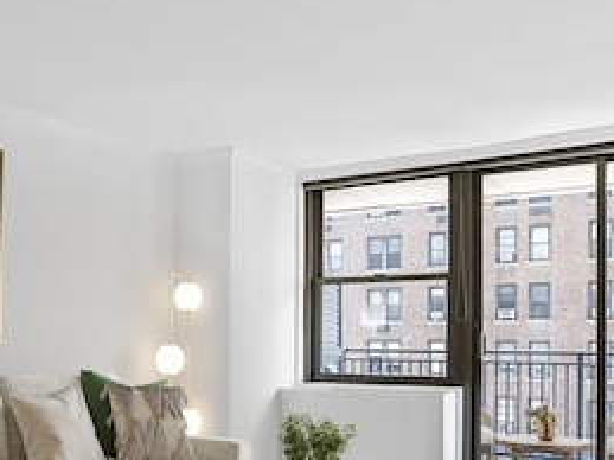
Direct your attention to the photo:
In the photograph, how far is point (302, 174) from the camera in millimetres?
6325

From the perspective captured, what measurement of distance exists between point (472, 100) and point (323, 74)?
3.10 feet

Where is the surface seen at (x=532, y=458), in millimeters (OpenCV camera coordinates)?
(1597, 1654, 5910)

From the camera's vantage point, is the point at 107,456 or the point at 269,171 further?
the point at 269,171

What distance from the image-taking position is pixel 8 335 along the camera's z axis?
4.20 meters

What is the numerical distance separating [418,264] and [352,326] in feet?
2.26

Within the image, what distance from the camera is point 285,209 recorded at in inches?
245

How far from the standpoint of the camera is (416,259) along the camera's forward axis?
19.7 ft

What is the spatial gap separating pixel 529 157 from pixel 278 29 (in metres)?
2.67

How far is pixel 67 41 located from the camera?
3512 mm

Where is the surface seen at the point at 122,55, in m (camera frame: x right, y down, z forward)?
(-0.85, -0.78, 3.72)

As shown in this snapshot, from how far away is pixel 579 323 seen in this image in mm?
5556

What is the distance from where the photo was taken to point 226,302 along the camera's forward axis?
538 cm

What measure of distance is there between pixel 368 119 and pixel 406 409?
1.96m

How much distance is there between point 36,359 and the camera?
14.3 feet

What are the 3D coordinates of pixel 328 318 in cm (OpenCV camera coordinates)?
(15, 70, 631)

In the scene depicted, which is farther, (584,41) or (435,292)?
(435,292)

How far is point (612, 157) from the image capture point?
5524mm

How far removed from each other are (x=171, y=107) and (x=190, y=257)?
52.1 inches

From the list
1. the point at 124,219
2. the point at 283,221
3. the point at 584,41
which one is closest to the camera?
the point at 584,41

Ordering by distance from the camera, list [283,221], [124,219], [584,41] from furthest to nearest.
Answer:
[283,221], [124,219], [584,41]

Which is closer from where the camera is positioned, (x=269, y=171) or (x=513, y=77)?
(x=513, y=77)

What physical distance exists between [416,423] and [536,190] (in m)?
1.75
